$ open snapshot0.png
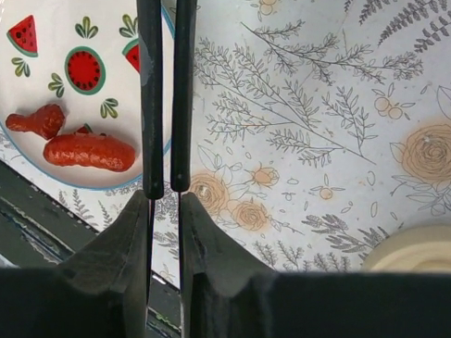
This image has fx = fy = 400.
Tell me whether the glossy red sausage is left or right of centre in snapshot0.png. left
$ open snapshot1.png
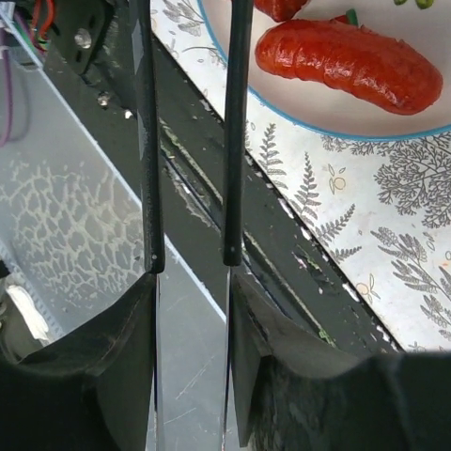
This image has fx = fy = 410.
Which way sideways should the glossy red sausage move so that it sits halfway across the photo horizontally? left
